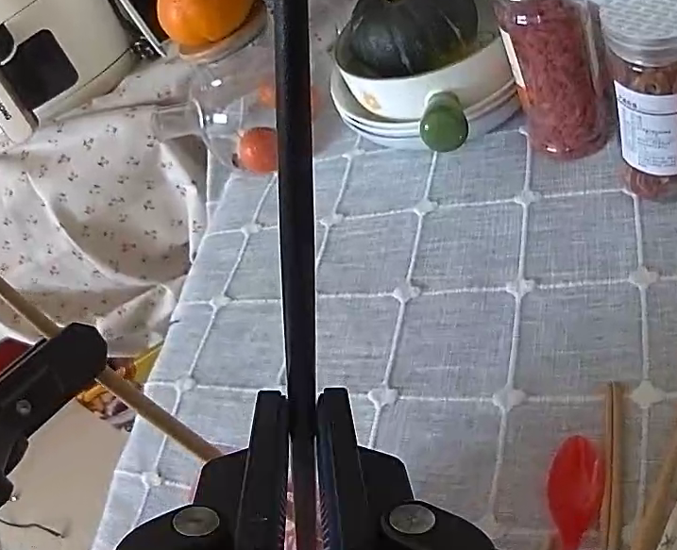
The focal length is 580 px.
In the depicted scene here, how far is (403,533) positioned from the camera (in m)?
0.08

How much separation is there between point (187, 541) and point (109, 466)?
0.85m

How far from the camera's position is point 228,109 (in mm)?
479

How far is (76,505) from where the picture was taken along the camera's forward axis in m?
0.79

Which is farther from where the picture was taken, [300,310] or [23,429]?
[23,429]

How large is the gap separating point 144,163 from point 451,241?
365 millimetres

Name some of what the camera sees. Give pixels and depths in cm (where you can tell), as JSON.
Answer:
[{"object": "red spoon", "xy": [572, 481], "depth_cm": 24.5}, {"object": "black chopstick", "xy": [292, 162]}]

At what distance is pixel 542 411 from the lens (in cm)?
28.0

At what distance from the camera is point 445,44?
1.270 feet

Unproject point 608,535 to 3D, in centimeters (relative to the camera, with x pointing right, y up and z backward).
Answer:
(12.3, -11.8, -22.5)

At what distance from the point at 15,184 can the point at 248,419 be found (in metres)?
0.44

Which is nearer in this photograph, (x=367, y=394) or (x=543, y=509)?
(x=543, y=509)

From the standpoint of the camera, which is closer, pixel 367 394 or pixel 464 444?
pixel 464 444

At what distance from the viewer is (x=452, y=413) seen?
0.30 metres

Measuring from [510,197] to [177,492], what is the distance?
0.951 feet

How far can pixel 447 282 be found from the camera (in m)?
0.36

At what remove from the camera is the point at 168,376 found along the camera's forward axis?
40.4cm

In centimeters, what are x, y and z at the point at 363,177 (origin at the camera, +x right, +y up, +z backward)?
(2.0, 7.6, -45.1)
